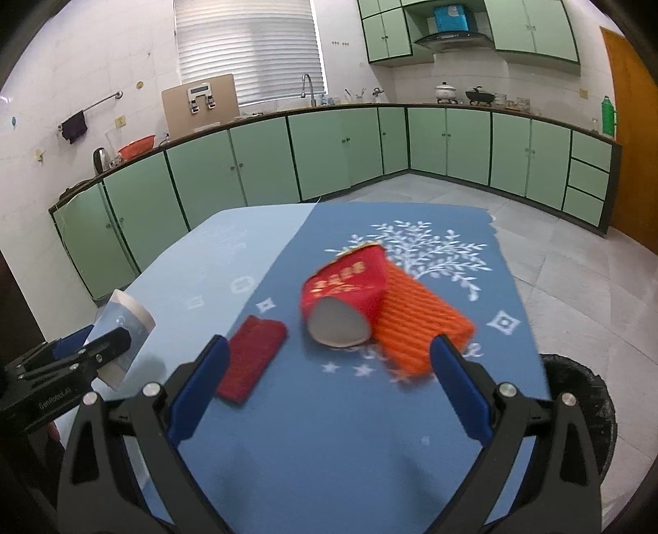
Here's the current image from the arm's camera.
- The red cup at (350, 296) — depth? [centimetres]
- Maybe 18.3 cm.
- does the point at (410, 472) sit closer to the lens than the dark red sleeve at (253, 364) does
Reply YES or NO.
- YES.
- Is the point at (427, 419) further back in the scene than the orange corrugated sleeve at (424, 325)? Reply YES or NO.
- NO.
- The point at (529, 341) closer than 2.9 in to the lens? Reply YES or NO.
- NO.
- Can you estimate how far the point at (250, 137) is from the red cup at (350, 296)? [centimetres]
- Approximately 165.0 cm.
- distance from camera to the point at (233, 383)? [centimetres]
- Estimated at 16.9 cm.
